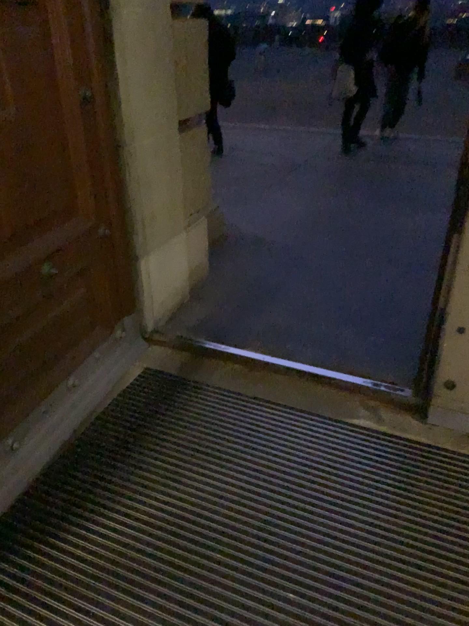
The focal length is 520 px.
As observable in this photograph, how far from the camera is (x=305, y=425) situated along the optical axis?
219 cm

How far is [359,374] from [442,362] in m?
0.44

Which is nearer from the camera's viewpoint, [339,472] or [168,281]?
[339,472]

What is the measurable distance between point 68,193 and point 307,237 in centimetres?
250

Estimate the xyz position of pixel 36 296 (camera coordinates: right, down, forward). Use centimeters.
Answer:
(-68, -4, 180)

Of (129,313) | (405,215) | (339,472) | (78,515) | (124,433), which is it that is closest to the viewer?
(78,515)

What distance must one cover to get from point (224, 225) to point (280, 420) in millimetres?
2449

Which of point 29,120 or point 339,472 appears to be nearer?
point 29,120

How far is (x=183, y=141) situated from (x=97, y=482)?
5.66 feet

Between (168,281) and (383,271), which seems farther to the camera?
(383,271)

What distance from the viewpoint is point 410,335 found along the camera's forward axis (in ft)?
9.05

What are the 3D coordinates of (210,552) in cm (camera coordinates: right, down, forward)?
(-7, 78, 165)

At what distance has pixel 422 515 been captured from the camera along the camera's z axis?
1771 mm

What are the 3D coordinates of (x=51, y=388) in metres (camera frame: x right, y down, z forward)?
(-0.69, 0.31, 1.98)

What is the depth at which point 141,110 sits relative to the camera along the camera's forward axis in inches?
90.0

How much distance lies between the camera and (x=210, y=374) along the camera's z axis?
8.21 feet

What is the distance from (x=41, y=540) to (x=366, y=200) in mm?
4096

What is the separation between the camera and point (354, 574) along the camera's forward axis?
158 centimetres

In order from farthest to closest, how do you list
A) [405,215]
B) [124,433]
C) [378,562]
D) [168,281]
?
[405,215] > [168,281] > [124,433] > [378,562]

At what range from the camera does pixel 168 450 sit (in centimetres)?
207

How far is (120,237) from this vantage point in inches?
91.7

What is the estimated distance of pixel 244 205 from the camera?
15.8 feet

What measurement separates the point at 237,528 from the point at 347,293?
72.1 inches
